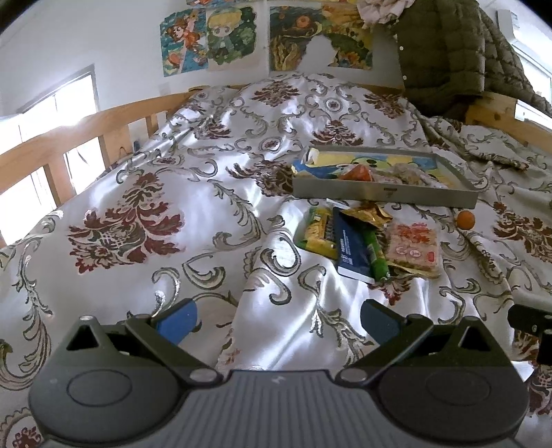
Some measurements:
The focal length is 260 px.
Prompt: Give me the depth of pixel (62, 267).
Response: about 7.4 inches

Prompt: the camera and the patterned bedspread seen at (145, 220) more than 20 inches apart? (Y/N)
Response: N

Prompt: Range to pixel (206, 91)?
Response: about 37.3 inches

Prompt: At what distance from the camera does pixel (203, 348) appear?
Response: about 7.4 inches

Prompt: Distance between the patterned bedspread seen at (145, 220) and pixel (431, 292) please
Response: about 13.7 inches

Prompt: Of the red packet seen at (358, 171) and pixel (456, 385), which has the smaller depth?
Response: pixel (456, 385)

Prompt: Is it pixel (431, 292) or pixel (459, 244) that's closer to the camera?
Response: pixel (431, 292)

